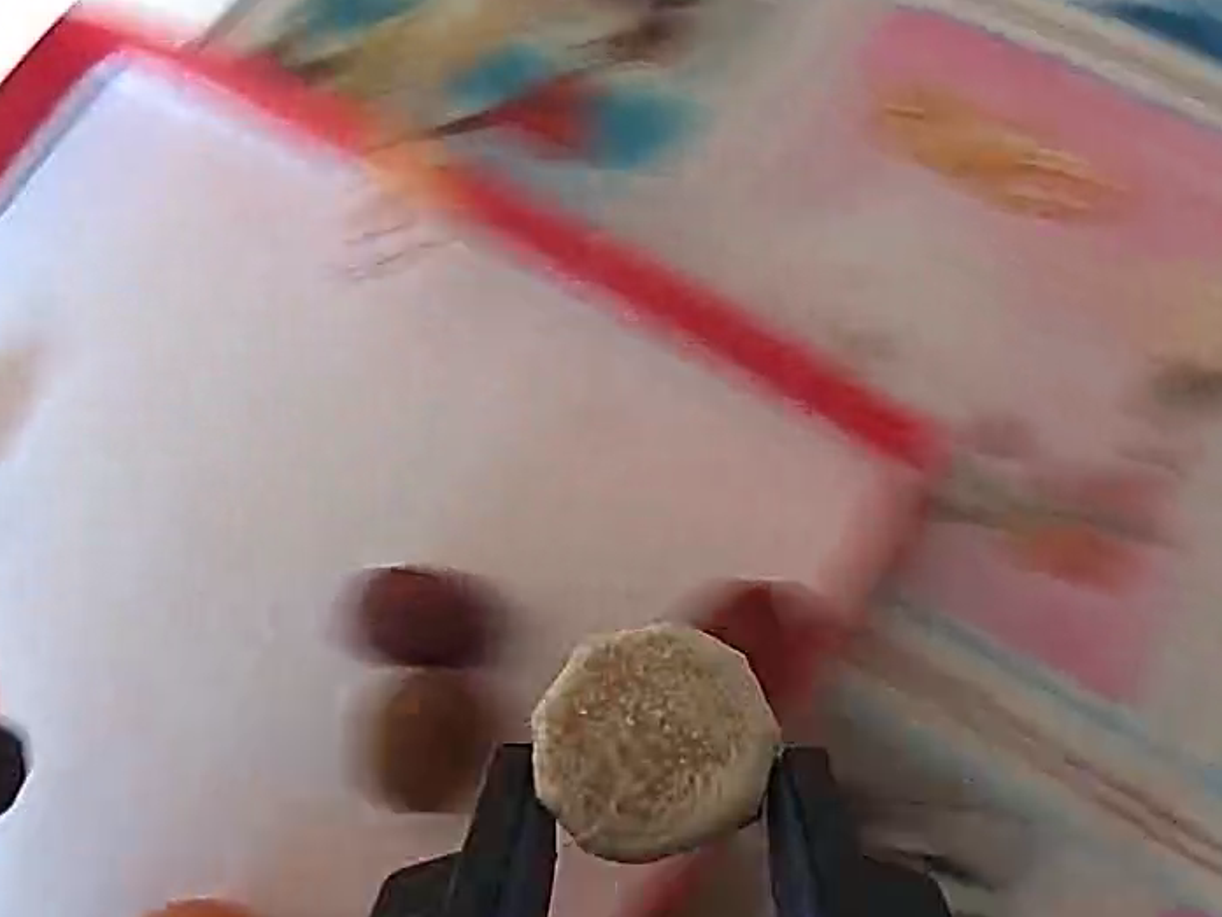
Input: Do you know how wide the brown round fruit @ (432, 732) is, in centimetres? Roughly is fine.
Output: 2 cm.
